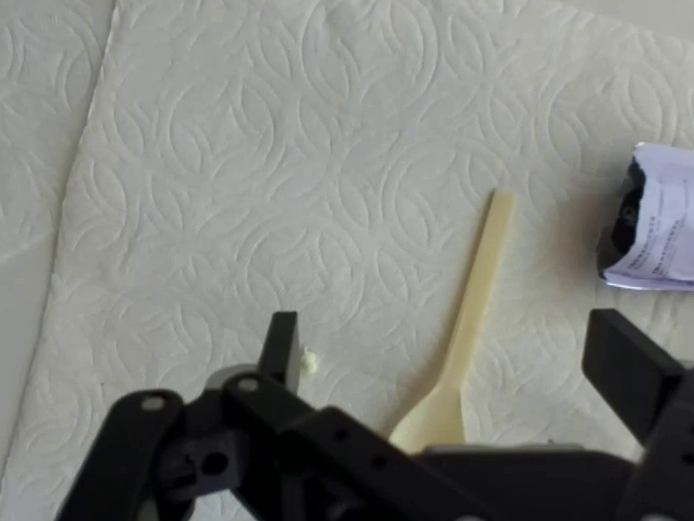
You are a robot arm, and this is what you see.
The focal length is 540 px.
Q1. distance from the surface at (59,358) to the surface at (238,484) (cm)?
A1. 17.9

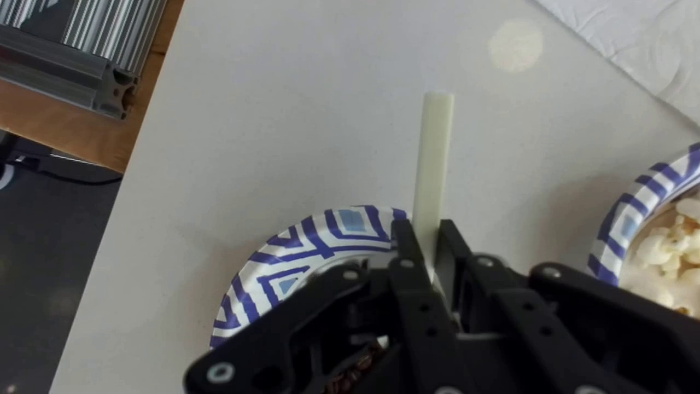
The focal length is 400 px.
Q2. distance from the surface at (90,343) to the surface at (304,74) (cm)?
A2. 20.4

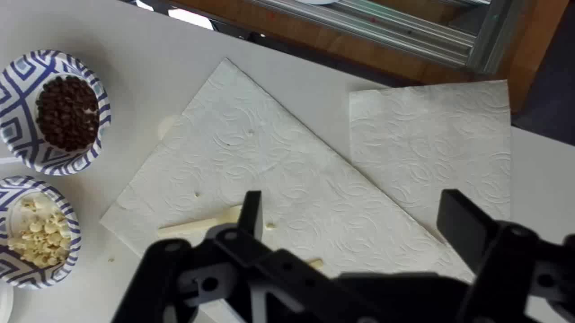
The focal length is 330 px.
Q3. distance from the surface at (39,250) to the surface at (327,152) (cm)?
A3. 41.1

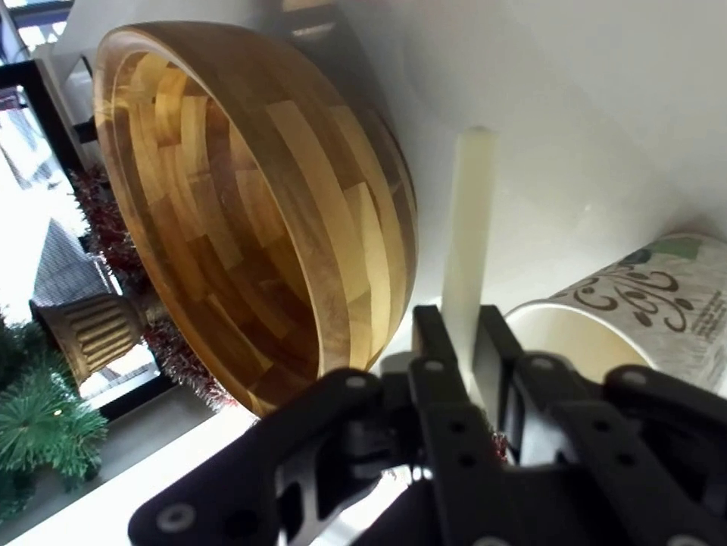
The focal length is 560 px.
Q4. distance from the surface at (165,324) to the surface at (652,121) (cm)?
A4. 82.2

